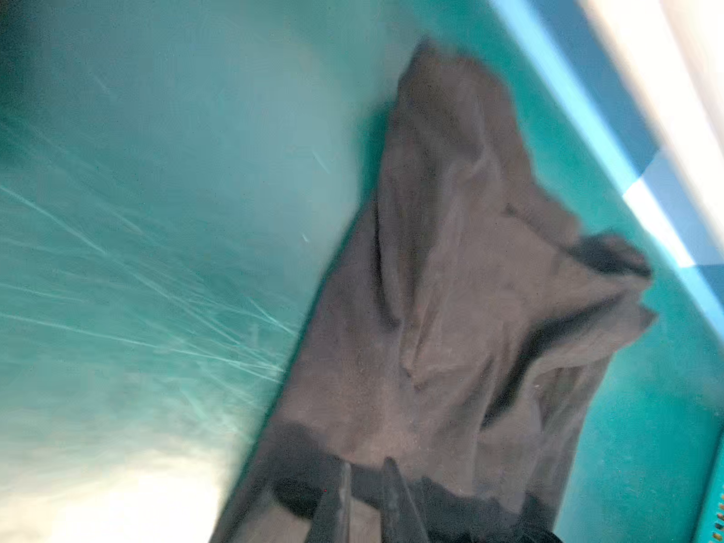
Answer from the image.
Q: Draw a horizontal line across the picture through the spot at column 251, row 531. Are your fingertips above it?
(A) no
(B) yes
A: B
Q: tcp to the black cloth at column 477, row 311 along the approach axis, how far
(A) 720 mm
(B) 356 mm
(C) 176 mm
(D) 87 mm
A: D
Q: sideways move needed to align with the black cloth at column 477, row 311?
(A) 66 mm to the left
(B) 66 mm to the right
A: B
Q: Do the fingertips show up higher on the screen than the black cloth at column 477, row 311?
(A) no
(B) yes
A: A
